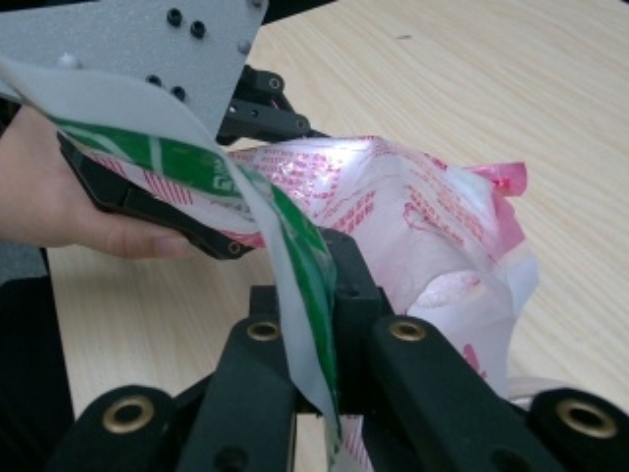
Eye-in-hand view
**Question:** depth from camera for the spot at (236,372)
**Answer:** 6.3 centimetres

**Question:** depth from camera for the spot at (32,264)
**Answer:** 106.8 centimetres

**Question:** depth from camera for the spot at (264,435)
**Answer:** 5.1 centimetres

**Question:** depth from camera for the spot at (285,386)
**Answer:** 6.1 centimetres

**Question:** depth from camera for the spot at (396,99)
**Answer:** 38.6 centimetres

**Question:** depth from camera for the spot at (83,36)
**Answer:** 10.1 centimetres

